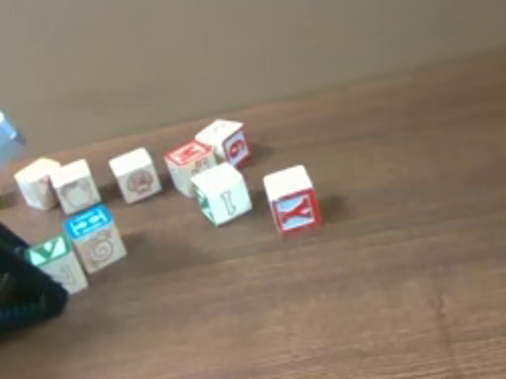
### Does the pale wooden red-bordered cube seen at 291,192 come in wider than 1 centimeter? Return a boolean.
True

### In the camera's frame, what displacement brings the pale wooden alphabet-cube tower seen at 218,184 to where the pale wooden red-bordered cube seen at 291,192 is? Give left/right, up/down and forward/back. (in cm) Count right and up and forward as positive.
[5.1, -0.2, -3.2]

